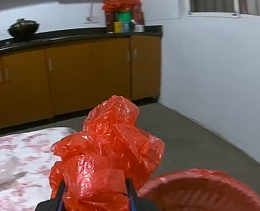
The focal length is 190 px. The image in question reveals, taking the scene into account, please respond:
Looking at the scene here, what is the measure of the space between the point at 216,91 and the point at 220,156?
0.53 m

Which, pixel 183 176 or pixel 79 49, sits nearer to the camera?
pixel 183 176

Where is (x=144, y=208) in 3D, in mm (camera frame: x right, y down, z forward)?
(8, 48, 82)

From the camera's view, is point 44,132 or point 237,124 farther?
point 237,124

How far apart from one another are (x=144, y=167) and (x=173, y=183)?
0.24 meters

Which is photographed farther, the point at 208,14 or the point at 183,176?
the point at 208,14

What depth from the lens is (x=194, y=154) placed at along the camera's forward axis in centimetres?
128.0

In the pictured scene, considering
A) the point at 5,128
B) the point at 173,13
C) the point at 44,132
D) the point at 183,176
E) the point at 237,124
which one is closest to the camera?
the point at 183,176

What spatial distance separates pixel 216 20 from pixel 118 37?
2.961 feet

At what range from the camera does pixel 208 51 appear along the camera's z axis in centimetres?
148.9

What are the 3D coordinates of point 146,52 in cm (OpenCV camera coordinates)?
(17.9, -54.6, 194.1)

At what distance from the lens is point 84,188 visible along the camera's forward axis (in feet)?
0.29

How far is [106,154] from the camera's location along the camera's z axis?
12.1 centimetres

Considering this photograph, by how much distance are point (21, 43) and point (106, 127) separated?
1.60m

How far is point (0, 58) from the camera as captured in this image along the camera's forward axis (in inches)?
51.33

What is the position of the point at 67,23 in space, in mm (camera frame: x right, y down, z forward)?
(-663, -958, 1980)

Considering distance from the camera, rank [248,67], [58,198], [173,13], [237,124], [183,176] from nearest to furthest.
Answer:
[58,198] < [183,176] < [248,67] < [237,124] < [173,13]

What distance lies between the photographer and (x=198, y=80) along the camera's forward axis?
1654 millimetres

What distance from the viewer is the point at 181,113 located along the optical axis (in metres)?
1.93

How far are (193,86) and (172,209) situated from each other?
150.0 cm

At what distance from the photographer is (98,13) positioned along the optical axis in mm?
2119

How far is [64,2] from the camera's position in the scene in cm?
189.3

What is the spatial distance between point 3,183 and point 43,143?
0.517 feet
